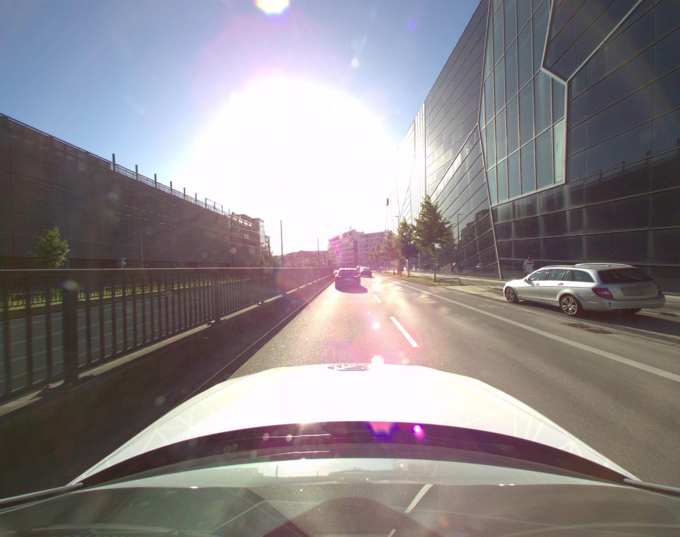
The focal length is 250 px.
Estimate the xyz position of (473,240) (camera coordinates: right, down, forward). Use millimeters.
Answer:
(11956, -2418, 23619)

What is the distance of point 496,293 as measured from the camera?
12.3 metres

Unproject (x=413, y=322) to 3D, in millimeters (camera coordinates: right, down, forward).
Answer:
(1820, 1445, 6706)

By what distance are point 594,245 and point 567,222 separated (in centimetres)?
188

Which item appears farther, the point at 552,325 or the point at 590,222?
the point at 590,222

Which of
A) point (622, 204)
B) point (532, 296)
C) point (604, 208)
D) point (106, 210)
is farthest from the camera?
point (106, 210)

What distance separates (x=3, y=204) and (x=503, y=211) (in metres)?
59.0

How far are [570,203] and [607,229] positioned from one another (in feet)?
8.10

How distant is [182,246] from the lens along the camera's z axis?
70.1 meters

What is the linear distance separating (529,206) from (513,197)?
6.06 ft

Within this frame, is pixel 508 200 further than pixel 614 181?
Yes

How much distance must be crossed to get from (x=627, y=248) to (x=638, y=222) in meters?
1.07

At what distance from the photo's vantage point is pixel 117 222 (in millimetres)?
50520

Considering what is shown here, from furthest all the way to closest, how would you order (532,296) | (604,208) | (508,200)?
(508,200) > (604,208) > (532,296)

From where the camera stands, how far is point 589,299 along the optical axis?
6924mm

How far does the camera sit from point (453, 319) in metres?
6.89

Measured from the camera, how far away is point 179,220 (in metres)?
70.5

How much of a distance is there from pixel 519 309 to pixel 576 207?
8.66 m

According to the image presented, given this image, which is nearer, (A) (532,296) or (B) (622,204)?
(A) (532,296)

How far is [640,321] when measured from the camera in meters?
6.24

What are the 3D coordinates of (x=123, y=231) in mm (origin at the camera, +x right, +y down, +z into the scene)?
(-45434, -7165, 52301)

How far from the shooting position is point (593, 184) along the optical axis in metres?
12.0

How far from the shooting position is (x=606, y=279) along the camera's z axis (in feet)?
21.9
